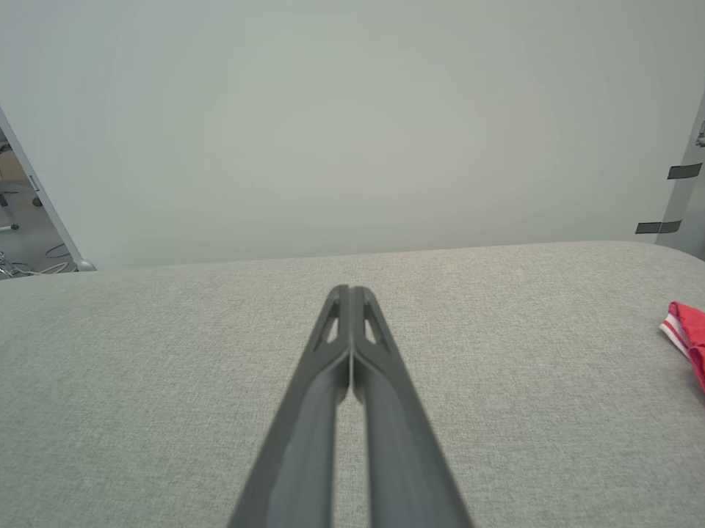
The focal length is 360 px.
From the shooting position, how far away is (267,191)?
0.666 metres

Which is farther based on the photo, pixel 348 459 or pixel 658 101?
pixel 658 101

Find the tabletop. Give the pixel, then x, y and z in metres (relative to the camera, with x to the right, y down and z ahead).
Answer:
(89, 381), at (-0.228, 0.103, 0.298)

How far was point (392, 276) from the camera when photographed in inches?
16.15

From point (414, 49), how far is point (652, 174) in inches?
16.44

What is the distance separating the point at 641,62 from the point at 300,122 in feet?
1.620

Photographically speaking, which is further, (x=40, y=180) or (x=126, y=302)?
(x=40, y=180)

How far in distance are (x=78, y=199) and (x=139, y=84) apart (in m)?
0.323

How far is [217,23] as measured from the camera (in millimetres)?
527

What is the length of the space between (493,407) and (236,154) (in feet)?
1.888

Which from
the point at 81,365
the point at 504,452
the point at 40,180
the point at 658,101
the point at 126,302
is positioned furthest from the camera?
the point at 40,180

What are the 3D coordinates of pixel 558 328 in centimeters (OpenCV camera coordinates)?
(17.2, 5.4, 30.9)

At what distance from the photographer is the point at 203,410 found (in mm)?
263

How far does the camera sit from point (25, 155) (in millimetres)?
699

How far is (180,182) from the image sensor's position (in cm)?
68.2

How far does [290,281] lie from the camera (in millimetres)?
417

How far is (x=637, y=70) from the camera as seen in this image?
0.495 m

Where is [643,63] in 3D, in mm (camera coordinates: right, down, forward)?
(397, -274, 490)
